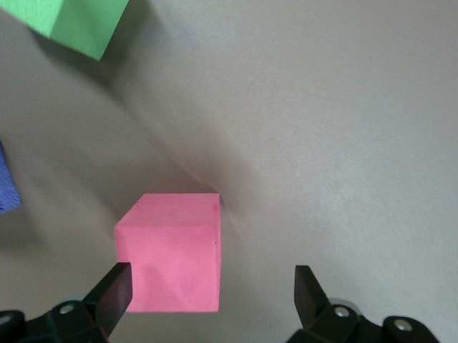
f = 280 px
Prompt: Starting your eye at the pink-red block at (169, 235) in the image and moving it to the blue block at (10, 199), does your gaze move right or left? Format: JSON
Response: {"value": "left"}

Prompt: If the green block at (81, 25) is tapped gently on its left side as the camera sees it, so it shifts a bit, are the pink-red block at (169, 235) and the green block at (81, 25) closer together or further apart afterwards? Format: JSON
Response: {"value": "closer together"}

Prompt: If the green block at (81, 25) stays put and the blue block at (10, 199) is nudged sideways toward it, is the blue block at (10, 199) nudged right or left? Format: JSON
Response: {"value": "right"}

